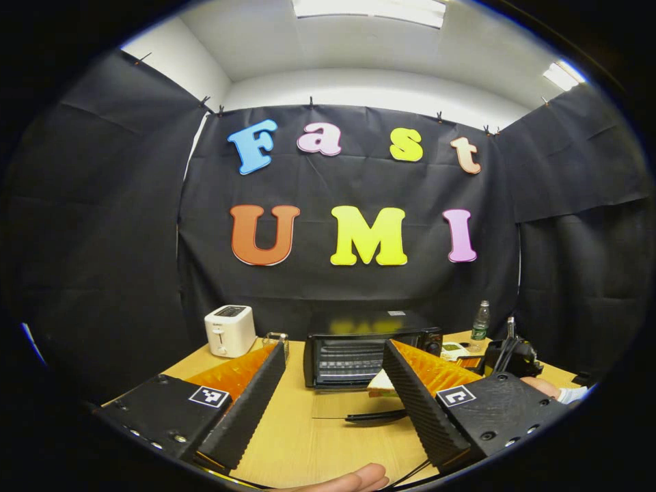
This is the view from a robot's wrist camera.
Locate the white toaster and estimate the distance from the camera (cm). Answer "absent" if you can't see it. (x=230, y=330), 54.9 cm
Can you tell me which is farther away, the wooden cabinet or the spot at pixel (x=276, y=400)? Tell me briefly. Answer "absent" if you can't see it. absent
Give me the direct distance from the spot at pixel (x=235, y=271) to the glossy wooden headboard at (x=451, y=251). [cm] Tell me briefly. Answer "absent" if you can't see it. absent
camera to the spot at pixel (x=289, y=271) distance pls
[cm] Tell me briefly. The camera is separated from the spot at pixel (x=289, y=271) by 88.3 cm.
